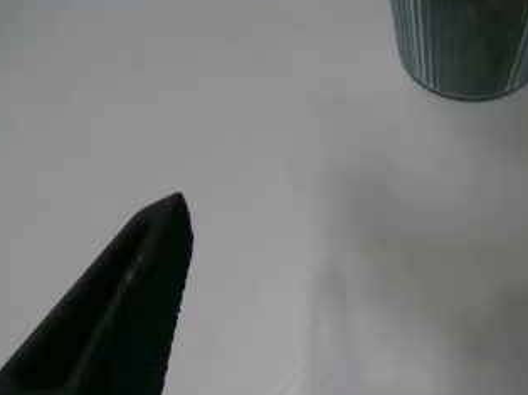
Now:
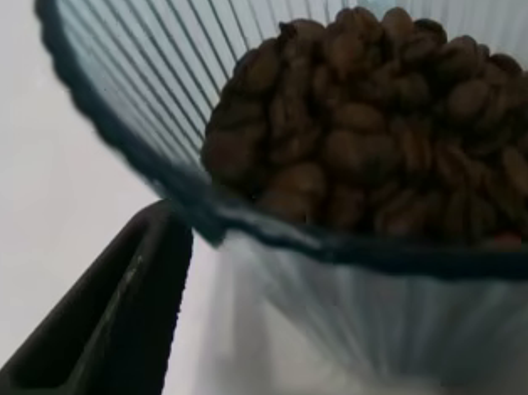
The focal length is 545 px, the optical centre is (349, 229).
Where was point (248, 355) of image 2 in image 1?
[371, 92]
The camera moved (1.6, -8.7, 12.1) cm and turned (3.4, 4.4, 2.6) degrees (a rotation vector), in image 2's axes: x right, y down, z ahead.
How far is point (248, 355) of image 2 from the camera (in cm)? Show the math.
Same point in image 1: (371, 92)
Lens distortion: small
Corrected for the turn = (371, 92) rotated by (-3.4, -4.4, -2.6) degrees = (324, 126)
Shift in y = 126 − 355 = -229 px
Pixels from centre = 126 − 229 = -103 px
Depth = (focal length × move down − pixels from centre × move ahead) / shift = (545 × (-8.7) − (-103) × 12.1) / (-229) = (-4741.5 − (-1246.3)) / (-229) = -3495.2 / (-229) = 15.3 cm
